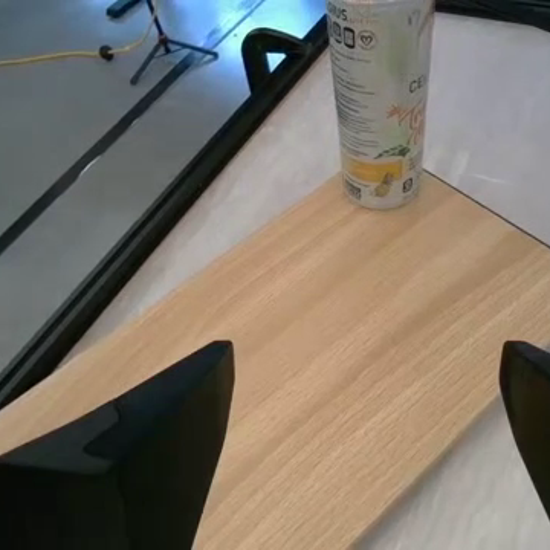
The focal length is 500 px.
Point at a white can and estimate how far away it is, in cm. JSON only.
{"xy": [381, 29], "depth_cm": 24.9}
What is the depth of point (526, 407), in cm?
9.3
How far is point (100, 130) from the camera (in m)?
1.93
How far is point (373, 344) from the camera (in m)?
0.30
